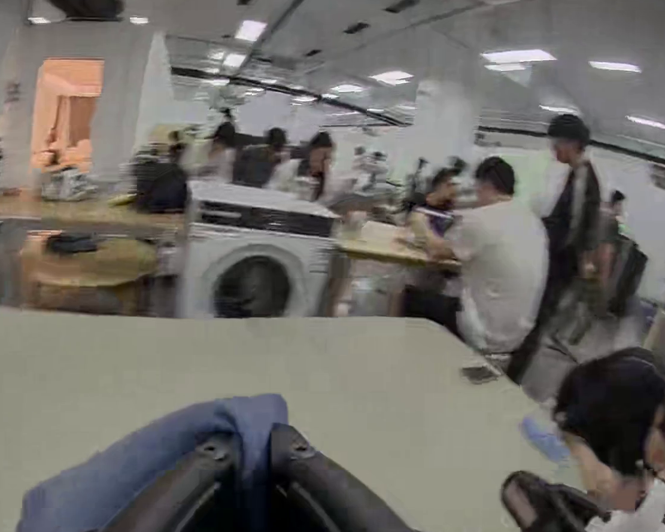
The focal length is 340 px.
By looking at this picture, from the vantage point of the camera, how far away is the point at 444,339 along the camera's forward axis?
1.183 metres

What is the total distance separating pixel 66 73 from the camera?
13.103ft

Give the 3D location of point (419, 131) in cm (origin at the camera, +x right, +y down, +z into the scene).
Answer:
(183.3, -265.5, 646.1)

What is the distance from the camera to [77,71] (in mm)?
4073

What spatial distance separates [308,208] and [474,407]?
965mm

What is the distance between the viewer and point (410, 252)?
163.4 cm

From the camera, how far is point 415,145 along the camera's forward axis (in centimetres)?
658.4

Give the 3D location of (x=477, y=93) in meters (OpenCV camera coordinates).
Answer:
(3.126, -3.452, 6.156)

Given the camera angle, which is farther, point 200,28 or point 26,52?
point 200,28

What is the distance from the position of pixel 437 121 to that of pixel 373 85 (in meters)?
3.015

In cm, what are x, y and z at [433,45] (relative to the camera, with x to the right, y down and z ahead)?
(228.5, -444.7, 598.7)

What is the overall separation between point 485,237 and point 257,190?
1062 mm

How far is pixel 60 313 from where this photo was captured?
68.3 cm

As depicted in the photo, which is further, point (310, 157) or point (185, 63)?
point (185, 63)

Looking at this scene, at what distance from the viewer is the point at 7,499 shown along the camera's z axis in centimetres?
23.0

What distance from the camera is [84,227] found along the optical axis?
3.486 ft

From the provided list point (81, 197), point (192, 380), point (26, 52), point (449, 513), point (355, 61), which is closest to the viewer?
point (449, 513)

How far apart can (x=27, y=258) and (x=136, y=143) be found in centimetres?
459.9

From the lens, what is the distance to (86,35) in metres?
3.791

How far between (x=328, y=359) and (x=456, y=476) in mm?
429

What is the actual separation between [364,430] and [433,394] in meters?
0.273

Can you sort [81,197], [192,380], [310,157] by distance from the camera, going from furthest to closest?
[310,157] → [81,197] → [192,380]

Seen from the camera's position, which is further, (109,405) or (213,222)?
(213,222)
